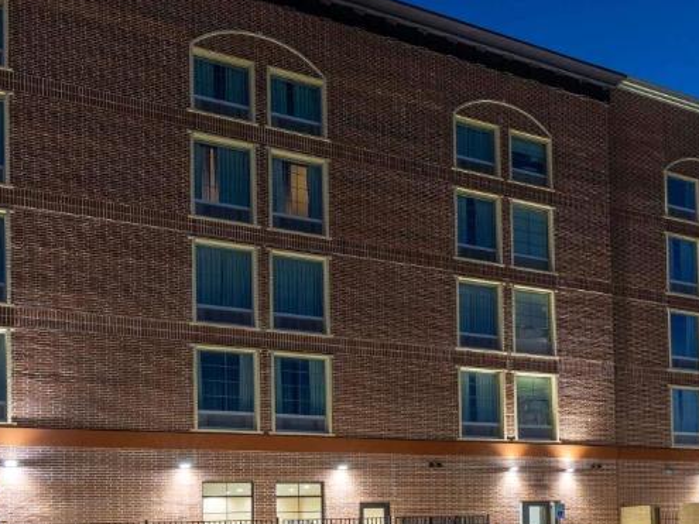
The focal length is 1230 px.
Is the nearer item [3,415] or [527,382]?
[3,415]

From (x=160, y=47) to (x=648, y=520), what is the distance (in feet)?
78.2

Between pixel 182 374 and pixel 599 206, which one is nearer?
pixel 182 374

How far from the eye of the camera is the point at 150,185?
36258 millimetres

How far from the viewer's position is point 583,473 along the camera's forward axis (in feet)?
146

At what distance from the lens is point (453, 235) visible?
42.4 meters

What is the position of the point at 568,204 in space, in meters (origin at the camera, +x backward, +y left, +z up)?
(-45.69, -8.19, 2.17)

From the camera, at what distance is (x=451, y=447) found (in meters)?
41.2

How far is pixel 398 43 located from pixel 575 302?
11657 millimetres

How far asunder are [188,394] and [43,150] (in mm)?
8050

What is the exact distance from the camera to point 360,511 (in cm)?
3882

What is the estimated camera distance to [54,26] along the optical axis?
35.1 m

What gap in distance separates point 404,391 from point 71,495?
458 inches

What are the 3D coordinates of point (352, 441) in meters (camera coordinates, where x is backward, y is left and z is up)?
(-38.91, -0.11, -5.62)

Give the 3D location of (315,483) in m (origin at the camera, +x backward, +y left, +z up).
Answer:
(-38.17, 1.02, -6.79)

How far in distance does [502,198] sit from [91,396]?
16.8 meters

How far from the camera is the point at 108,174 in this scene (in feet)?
116

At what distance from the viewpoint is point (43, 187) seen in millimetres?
34343

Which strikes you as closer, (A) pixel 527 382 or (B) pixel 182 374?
(B) pixel 182 374

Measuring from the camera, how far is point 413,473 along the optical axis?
1582 inches

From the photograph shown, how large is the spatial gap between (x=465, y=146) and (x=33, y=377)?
17.7 meters
